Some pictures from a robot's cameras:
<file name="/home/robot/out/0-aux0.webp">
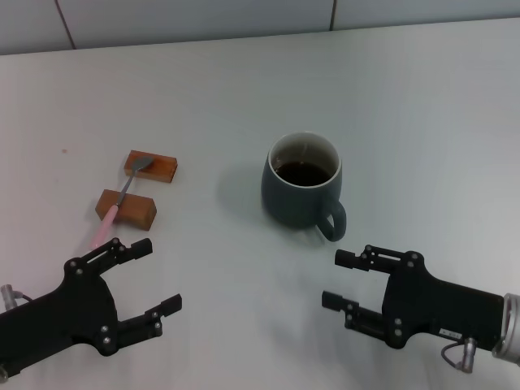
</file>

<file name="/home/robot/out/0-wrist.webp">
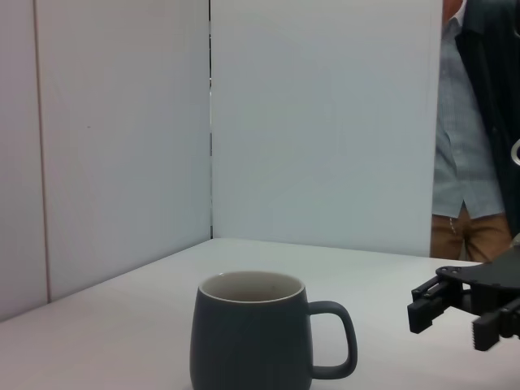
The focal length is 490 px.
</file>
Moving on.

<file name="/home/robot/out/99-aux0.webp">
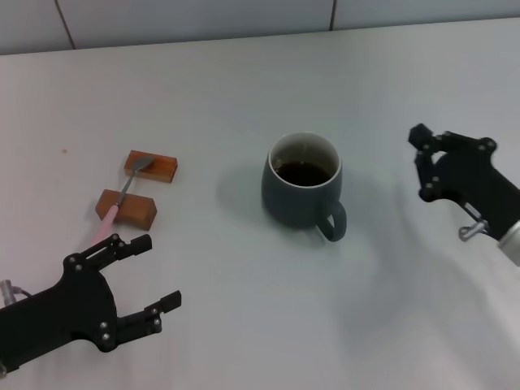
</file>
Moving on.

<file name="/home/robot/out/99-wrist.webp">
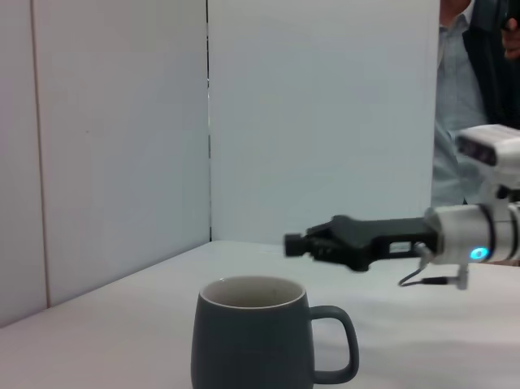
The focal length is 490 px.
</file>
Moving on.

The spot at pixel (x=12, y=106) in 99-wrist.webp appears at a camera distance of 53.8cm.
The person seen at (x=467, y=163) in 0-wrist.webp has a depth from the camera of 111.3cm.
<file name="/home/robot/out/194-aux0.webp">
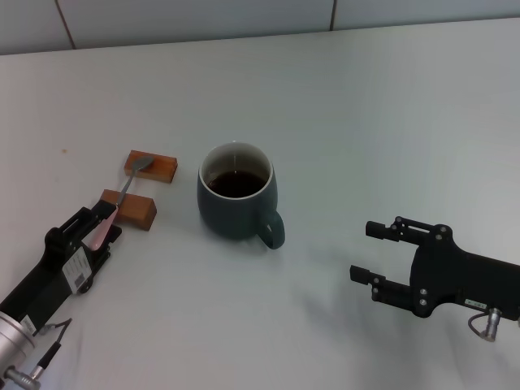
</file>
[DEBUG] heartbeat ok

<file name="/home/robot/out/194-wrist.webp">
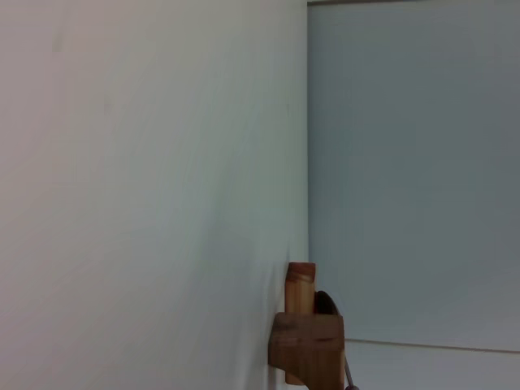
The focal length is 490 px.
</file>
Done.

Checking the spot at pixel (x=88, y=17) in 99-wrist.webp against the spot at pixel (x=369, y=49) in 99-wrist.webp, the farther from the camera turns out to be the spot at pixel (x=369, y=49) in 99-wrist.webp.
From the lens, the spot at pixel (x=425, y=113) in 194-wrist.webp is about 47.8cm away.
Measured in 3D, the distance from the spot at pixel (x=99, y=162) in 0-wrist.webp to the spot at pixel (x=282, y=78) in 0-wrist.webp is 37.8cm.
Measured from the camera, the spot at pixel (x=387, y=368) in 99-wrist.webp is 43.0cm away.
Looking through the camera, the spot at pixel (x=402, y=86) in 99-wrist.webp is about 82.0cm away.
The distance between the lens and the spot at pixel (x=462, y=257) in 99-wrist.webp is 43.9cm.
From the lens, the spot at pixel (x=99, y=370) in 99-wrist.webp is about 43.5cm away.
